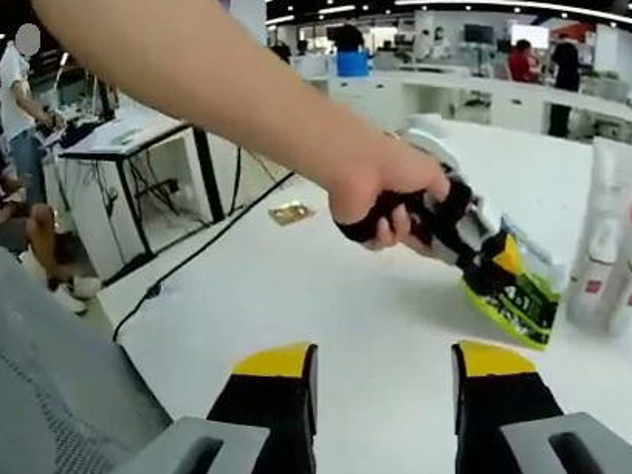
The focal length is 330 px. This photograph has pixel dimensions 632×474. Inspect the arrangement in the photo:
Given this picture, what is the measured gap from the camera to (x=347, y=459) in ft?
0.655

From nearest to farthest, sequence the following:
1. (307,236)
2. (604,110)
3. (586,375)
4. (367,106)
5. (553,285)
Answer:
1. (586,375)
2. (553,285)
3. (307,236)
4. (604,110)
5. (367,106)

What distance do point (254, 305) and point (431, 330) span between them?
0.190m

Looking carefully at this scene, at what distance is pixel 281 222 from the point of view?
20.47 inches

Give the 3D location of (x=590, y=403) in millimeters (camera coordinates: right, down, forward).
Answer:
(216, 152, 175)

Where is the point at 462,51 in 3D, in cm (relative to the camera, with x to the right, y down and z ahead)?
(229.2, -303.0, 433.1)

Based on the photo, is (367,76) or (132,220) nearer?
(132,220)

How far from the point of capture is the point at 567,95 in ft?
6.587

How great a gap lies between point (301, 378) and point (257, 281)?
314 millimetres

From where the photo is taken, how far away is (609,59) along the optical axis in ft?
10.176

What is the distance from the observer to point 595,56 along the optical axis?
3.251m

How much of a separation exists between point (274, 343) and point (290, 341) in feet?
0.051

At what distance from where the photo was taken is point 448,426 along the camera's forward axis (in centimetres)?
20.6

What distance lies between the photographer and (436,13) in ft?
14.064

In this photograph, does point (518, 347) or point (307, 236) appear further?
point (307, 236)

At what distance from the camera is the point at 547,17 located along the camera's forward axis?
3514mm

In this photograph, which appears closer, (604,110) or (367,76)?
(604,110)

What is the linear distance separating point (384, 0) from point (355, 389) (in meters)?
5.863

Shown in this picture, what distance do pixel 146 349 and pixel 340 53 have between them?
3.210 m

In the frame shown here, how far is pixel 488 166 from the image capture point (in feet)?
2.100

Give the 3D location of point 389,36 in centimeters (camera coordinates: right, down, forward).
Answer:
(109.5, -330.7, 457.8)

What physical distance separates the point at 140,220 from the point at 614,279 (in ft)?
5.652

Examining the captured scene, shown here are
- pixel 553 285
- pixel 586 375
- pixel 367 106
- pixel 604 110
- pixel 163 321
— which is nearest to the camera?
pixel 586 375
